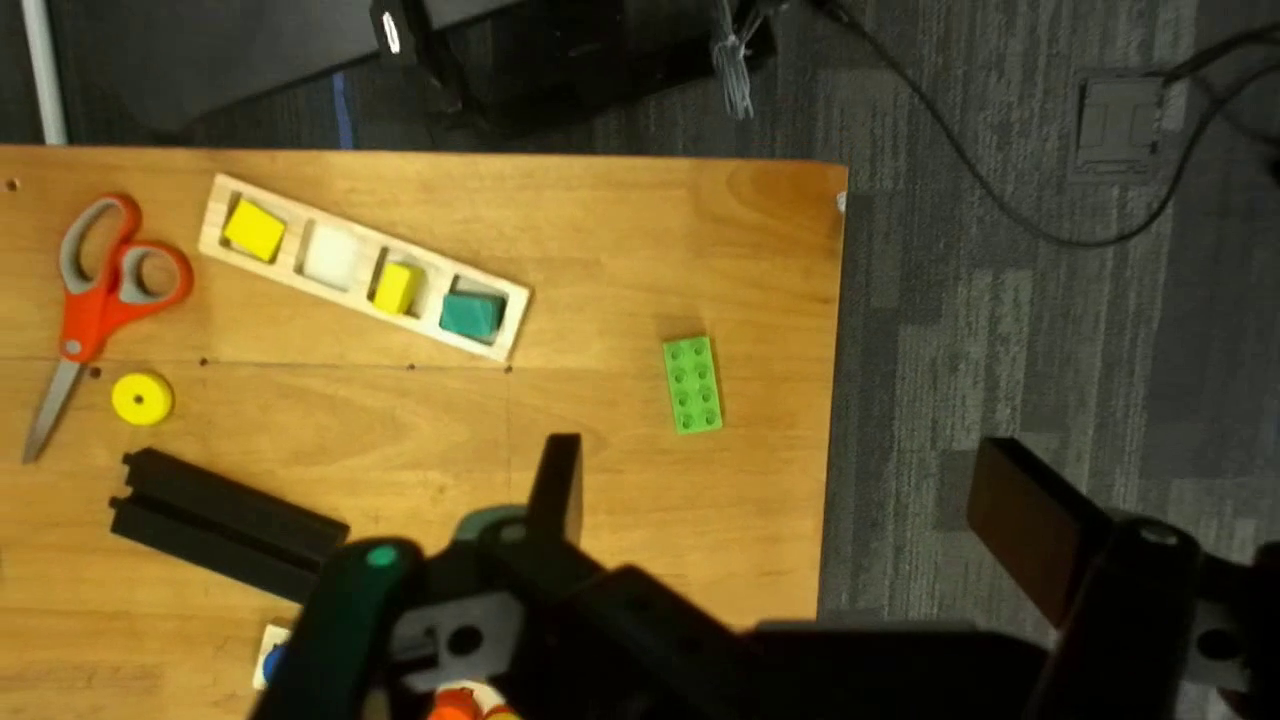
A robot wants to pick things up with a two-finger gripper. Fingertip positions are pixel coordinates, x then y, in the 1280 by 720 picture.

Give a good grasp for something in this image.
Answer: [[365, 286], [433, 300]]

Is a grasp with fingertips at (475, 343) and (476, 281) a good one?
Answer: Yes

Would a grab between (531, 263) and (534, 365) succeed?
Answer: No

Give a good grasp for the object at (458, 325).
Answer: [[472, 345], [474, 278]]

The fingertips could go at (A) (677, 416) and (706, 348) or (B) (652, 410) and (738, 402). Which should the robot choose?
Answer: B

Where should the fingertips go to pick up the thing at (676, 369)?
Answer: [[655, 388], [729, 376]]

